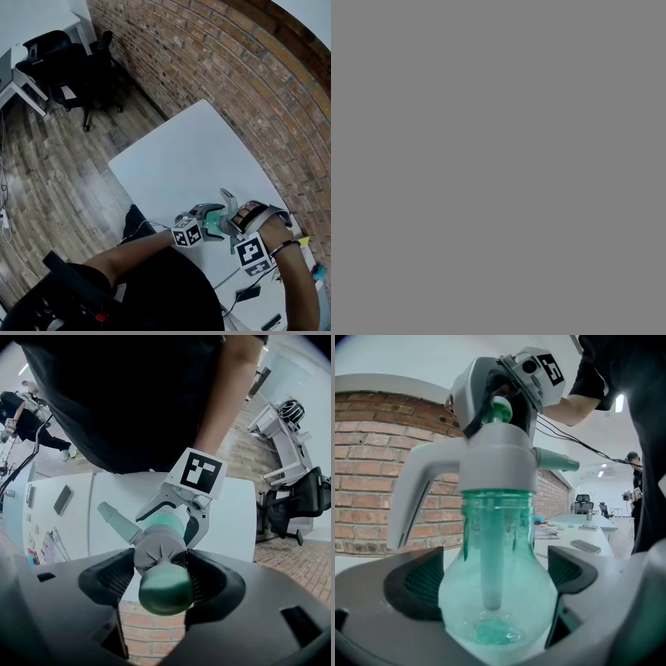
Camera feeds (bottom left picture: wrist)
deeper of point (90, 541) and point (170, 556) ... Point (90, 541)
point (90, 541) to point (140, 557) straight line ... 40.6 cm
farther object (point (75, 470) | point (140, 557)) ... Point (75, 470)
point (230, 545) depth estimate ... 36.9 cm
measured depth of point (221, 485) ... 13.2 cm
